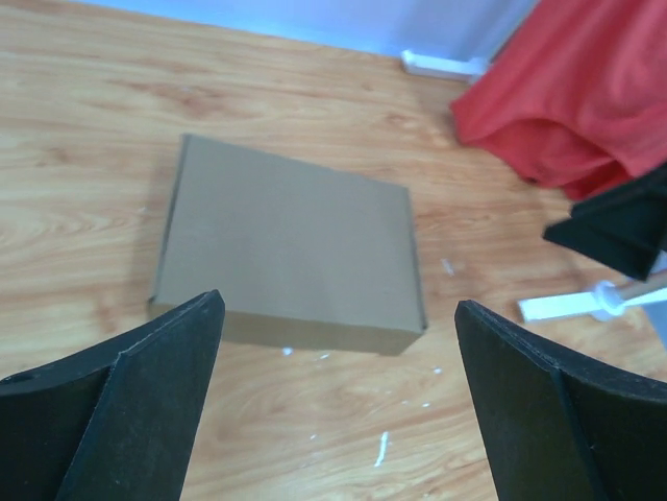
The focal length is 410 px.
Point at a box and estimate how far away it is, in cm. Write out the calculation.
Position in the image: (304, 245)
Edge pixels: (165, 229), (419, 282)
Size in the image = √((419 - 165)² + (282 - 229)²) = 259 px
Physical size ≈ 25.6 cm
Distance from the camera = focal length · physical size / size in the image = 410 · 25.6 / 259 = 40.5 cm
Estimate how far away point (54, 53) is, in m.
0.462
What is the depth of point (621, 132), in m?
0.582
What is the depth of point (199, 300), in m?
0.137
